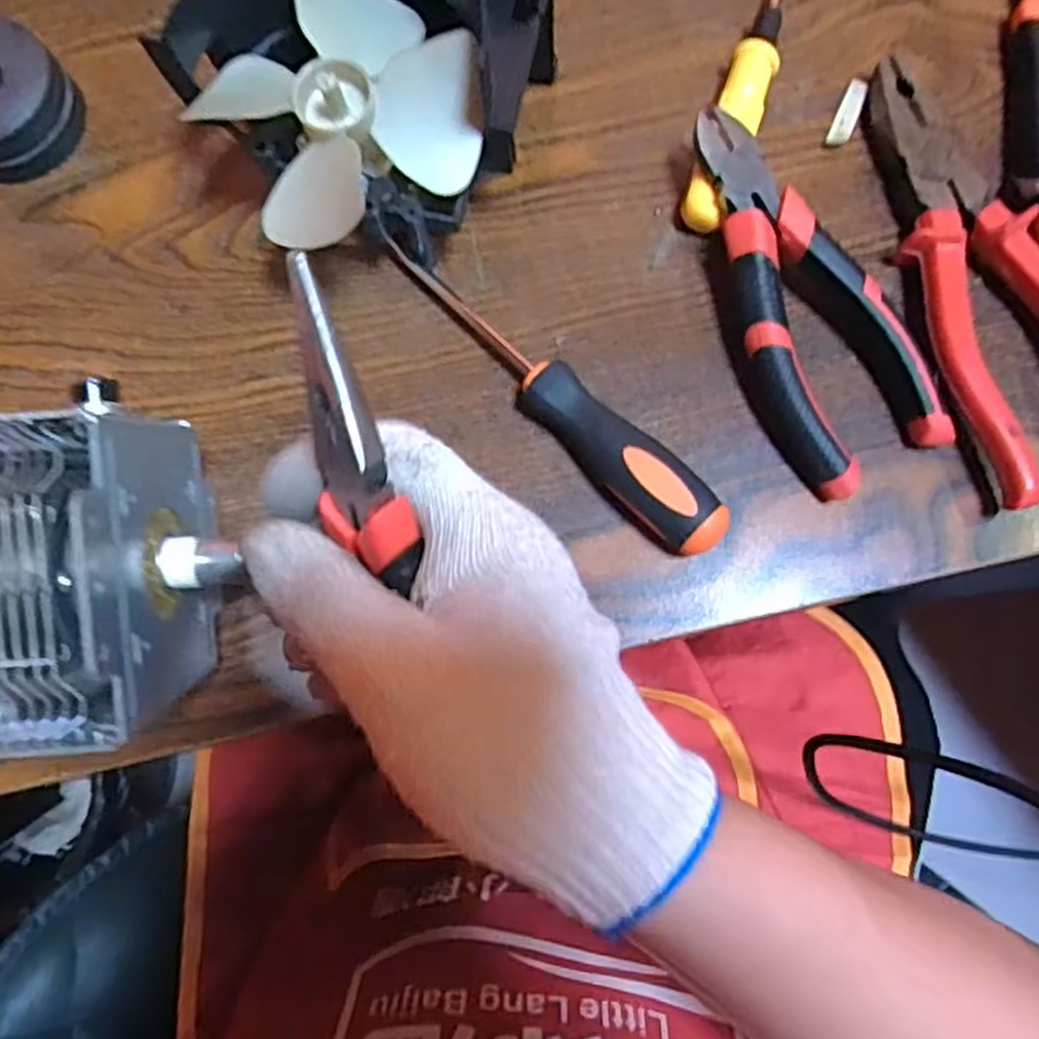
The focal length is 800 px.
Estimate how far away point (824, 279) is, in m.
0.302
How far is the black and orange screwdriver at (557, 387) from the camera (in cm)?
31.5
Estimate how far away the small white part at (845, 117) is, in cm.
34.9
